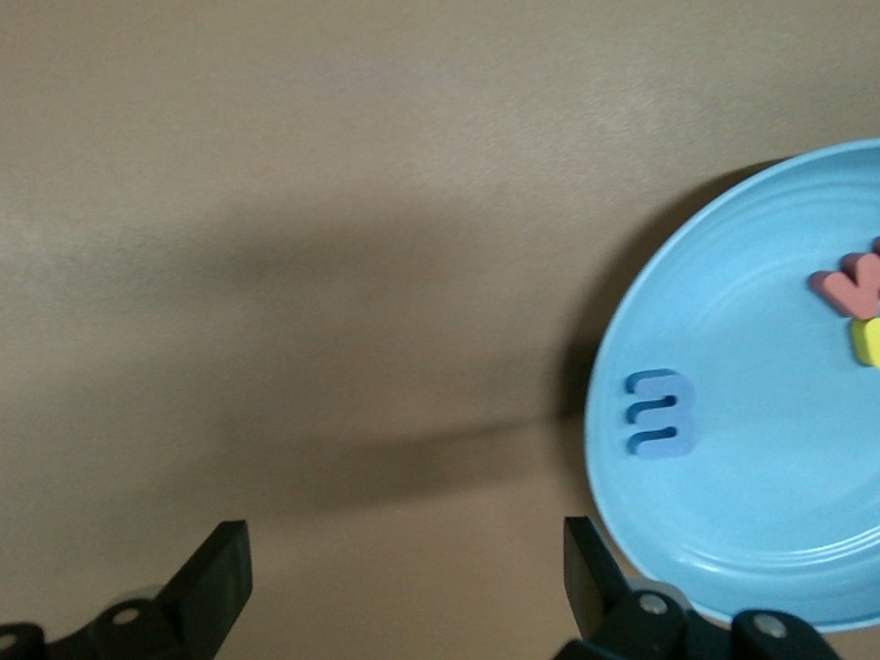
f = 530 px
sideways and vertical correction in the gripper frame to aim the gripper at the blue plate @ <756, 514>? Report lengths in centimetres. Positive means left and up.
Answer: [-14.8, -2.7]
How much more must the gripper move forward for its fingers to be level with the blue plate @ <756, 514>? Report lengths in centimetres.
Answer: 6.1
